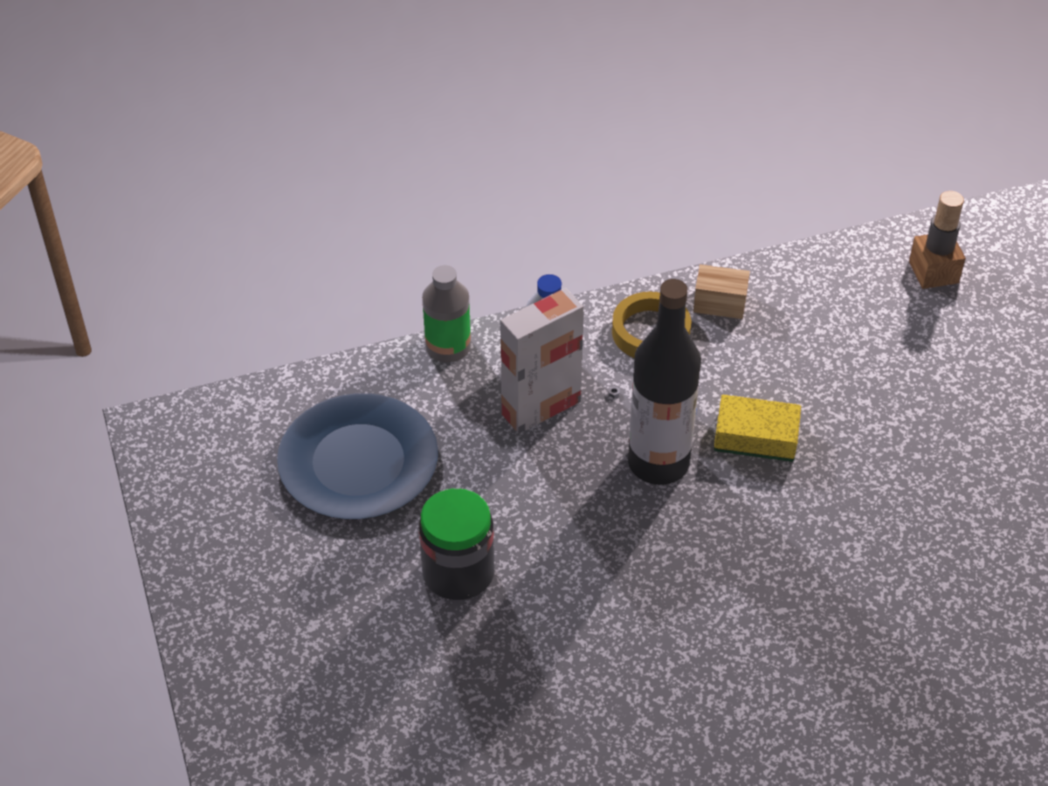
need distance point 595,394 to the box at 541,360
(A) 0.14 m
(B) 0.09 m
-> A
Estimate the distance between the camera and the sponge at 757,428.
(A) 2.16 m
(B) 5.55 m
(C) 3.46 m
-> A
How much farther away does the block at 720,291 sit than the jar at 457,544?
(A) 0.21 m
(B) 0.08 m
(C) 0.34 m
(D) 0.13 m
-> C
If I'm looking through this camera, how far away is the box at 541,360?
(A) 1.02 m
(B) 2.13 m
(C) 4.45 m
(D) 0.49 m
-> B
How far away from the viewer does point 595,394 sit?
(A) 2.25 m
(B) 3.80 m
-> A
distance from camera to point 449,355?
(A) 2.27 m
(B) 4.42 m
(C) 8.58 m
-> A
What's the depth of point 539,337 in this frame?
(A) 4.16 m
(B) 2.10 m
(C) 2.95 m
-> B
